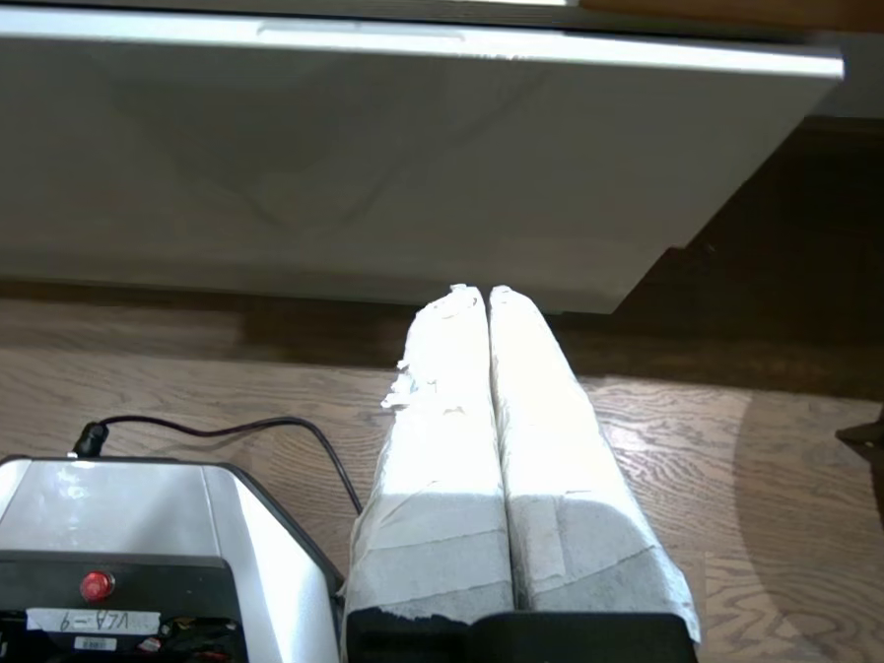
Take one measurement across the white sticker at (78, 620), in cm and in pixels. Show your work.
Physical span: about 12.7 cm
Edge pixels: (26, 619), (158, 624)
Apparent span = sqrt((158 - 26)^2 + (624 - 619)^2) = 132 px
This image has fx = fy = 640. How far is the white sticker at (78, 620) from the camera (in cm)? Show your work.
Depth = focal length * physical span / apparent span = 640 * 12.7 / 132 = 61.6 cm
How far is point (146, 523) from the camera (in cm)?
62.2
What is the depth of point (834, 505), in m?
0.876
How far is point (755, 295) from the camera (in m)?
0.947
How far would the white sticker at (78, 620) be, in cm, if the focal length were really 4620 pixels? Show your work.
Depth = focal length * physical span / apparent span = 4620 * 12.7 / 132 = 444.5 cm
